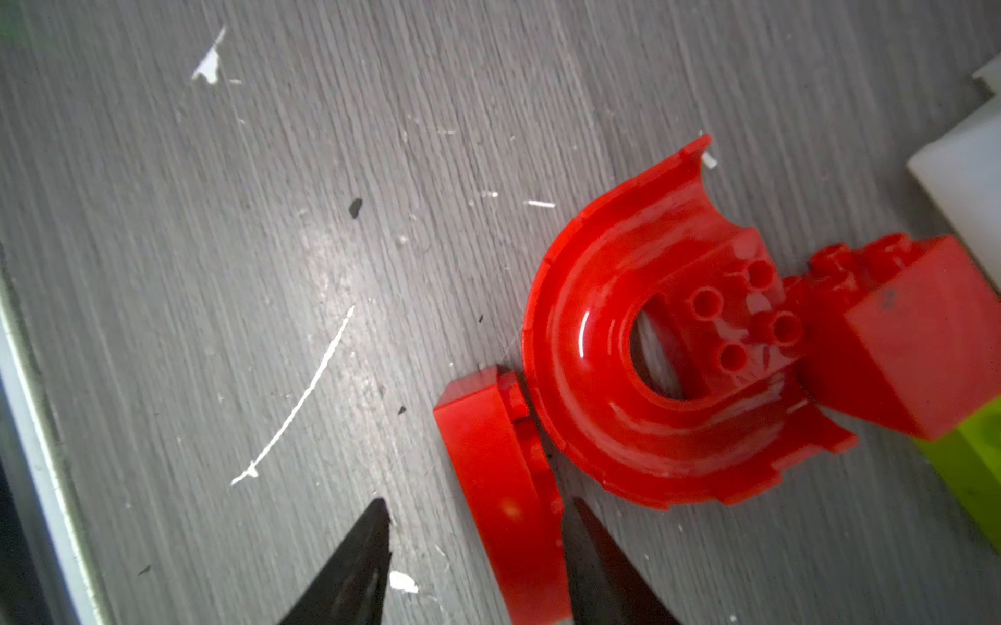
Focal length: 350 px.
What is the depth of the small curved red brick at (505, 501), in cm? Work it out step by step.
Physical size ~ 2.5 cm
Endpoints: (471, 513), (556, 484)
Size in pixels = sqrt((556 - 471)**2 + (513 - 484)**2) = 90 px
Depth = focal length * physical size / size in pixels = 350 * 2.5 / 90 = 9.7 cm
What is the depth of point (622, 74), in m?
0.12
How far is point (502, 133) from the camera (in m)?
0.12
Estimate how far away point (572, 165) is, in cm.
12.1
